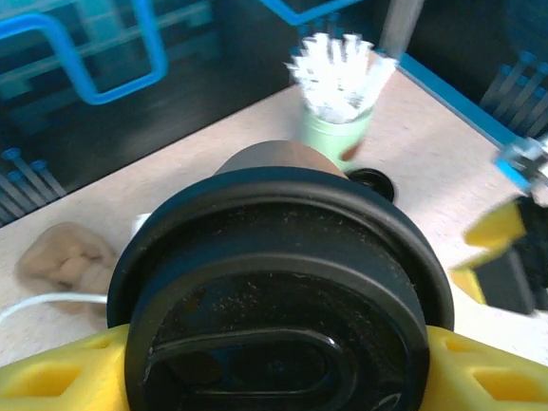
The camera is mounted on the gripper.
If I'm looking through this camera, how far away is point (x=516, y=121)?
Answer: Approx. 733 millimeters.
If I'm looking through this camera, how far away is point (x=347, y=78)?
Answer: Approx. 570 millimeters.
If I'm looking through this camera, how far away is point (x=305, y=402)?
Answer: Approx. 85 millimeters.
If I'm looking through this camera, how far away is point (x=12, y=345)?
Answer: Approx. 514 millimeters.
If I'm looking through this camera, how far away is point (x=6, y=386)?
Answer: Approx. 65 millimeters.
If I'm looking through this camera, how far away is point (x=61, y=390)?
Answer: Approx. 68 millimeters.
